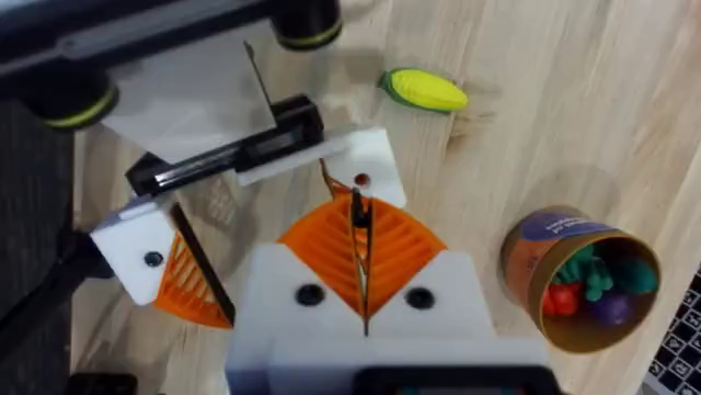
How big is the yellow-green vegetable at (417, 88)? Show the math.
Real size ~ 9.0 cm
Opposite edges: (380, 79), (466, 100)
Size in pixels = sqrt((466 - 380)**2 + (100 - 79)**2) = 89 px
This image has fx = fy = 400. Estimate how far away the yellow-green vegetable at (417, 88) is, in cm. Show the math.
Depth = focal length * real size / size in pixels = 400 * 9.0 / 89 = 40.4 cm
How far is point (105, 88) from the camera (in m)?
0.099
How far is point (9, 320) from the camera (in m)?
0.289
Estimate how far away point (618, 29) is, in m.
0.429
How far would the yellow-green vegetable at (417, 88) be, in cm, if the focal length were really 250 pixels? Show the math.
Depth = focal length * real size / size in pixels = 250 * 9.0 / 89 = 25.3 cm
